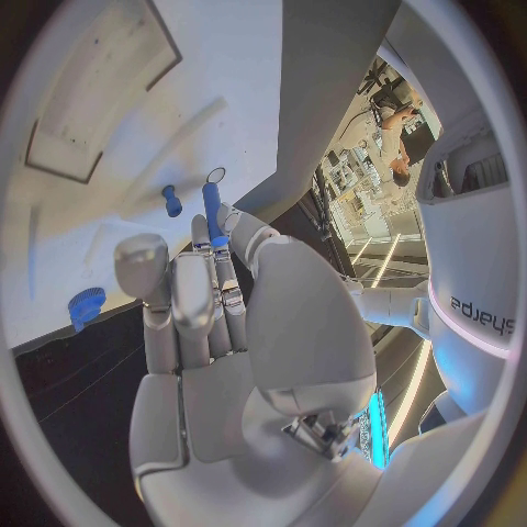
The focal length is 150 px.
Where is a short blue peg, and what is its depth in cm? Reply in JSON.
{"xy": [170, 200], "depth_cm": 10.5}
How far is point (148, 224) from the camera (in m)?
0.125
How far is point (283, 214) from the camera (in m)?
0.665
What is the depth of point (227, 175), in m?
0.158
